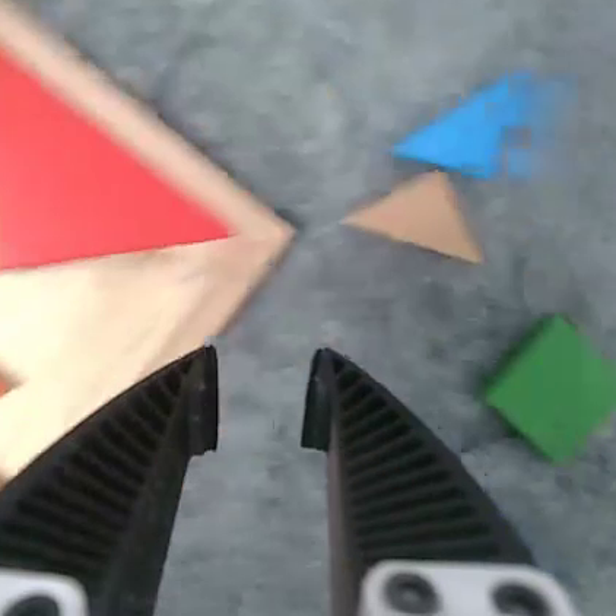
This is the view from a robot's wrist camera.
- Quick one: tapping the tan triangle at (421, 213) to move it farther from the green square. right or left side, as seen in the image?
= right
- In an upside-down mirrored copy of this picture, flipped only top to bottom, which half holds the blue triangle at (466, 140): right or left?
= right
- Which side of the blue triangle at (466, 140) do I nudge, left or right, so it ends up farther from the middle of the image?
= left
- If objects were handed over in order from the top of the image to the bottom, which of the blue triangle at (466, 140) or the green square would be handed over first?
= the blue triangle
- To move the view from the tan triangle at (421, 213) over to the green square, should the frame pan right or left?
= right
